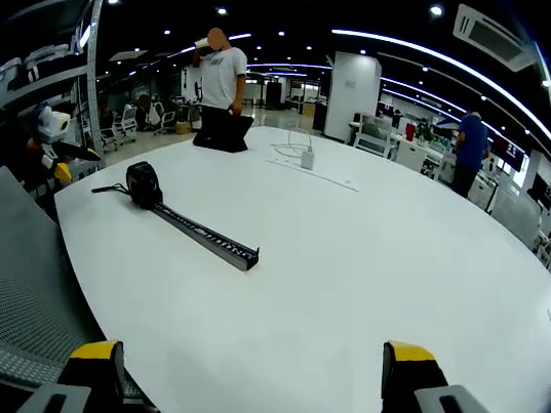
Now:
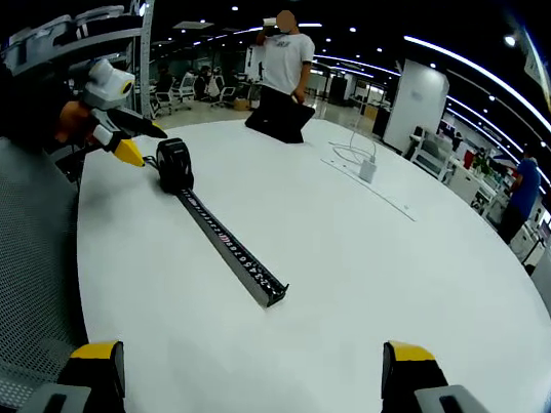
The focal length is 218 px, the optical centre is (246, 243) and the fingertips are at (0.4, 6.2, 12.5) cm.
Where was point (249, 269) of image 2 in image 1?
[226, 246]
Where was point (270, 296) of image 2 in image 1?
[247, 261]
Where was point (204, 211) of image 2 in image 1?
[178, 216]
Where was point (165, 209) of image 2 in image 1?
[143, 222]
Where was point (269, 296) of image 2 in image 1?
[247, 261]
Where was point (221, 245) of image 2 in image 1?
[198, 236]
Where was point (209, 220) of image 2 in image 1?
[184, 221]
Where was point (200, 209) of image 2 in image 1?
[174, 215]
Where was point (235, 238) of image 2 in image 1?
[209, 229]
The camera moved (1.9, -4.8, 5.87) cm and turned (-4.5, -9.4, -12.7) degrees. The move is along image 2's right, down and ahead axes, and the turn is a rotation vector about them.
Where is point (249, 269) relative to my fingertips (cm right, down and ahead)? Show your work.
In image 1: (226, 246)
Lens distortion: small
With the camera's turn undone = (226, 246) rotated by (4.5, 9.4, 12.7) degrees = (263, 228)
Shift in y = 228 - 269 = -41 px
Pixels from centre = 228 - 243 = -15 px
Depth = (focal length * move down - pixels from centre * move ahead) / shift = (218 * (-4.8) - (-15) * 5.87) / (-41) = (-1046.4 - (-88.05)) / (-41) = -958.35 / (-41) = 23.4 cm
Right of the camera = (x - centre x) * depth / focal length = (249 - 246) * 23.4 / 218 = 0.3 cm
Down from the camera = (y - centre y) * depth / focal length = (269 - 243) * 23.4 / 218 = 2.8 cm
Offset = (right, down, depth) - fingertips = (0.3, 2.8, 23.4) - (0.4, 6.2, 12.5) = (-0.1, -3.4, 10.9) cm
Between the fingers? no
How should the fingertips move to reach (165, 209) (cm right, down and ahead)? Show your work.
In image 1: (143, 222)
Lens distortion: too large to triangulate
Estimated depth ≈ 32.6 cm
Right of the camera ≈ -12.8 cm
Down from the camera ≈ -5.4 cm
Offset = (right, down, depth) - fingertips = (-12.8, -5.4, 32.6) - (0.4, 6.2, 12.5) = (-13.2, -11.6, 20.1) cm
Between the fingers? no
